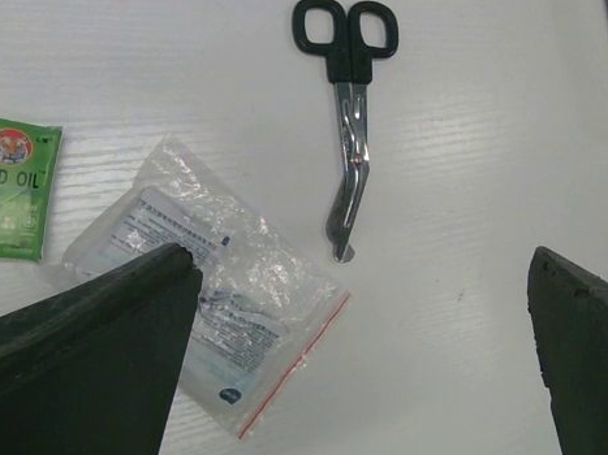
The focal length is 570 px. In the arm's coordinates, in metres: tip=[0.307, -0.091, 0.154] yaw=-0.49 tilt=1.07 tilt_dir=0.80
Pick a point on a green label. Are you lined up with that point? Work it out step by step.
Green label: at (7, 151)
Spot straight below the gripper: (241, 252)
Gap right in the image ≈ -0.098 m
Gap up in the image ≈ 0.039 m
Image right, in the arm's axes = (cos(yaw), sin(yaw)) = (cos(-0.49), sin(-0.49)) = (0.882, -0.471)
Image up, in the arm's axes = (-sin(yaw), cos(yaw)) = (0.471, 0.882)
Move = gap right · image right + gap up · image up = -0.098 · (0.882, -0.471) + 0.039 · (0.471, 0.882) = (-0.068, 0.081) m
Target = tip + move = (0.307, -0.091) + (-0.068, 0.081) = (0.239, -0.010) m
Length of the move = √((-0.068)² + 0.081²) = 0.106 m
Lined up (within 0.02 m)? 0.106 ≥ 0.02, so no
